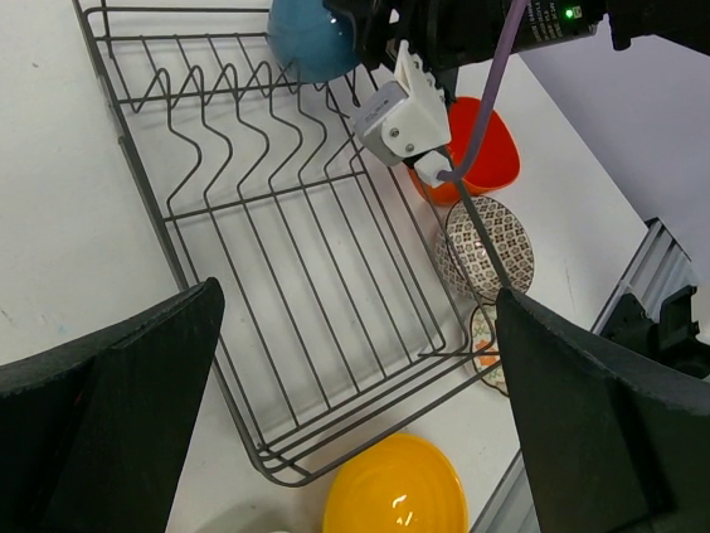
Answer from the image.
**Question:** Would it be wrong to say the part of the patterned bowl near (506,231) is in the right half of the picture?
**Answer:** no

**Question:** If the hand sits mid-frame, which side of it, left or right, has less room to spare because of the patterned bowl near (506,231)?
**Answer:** right

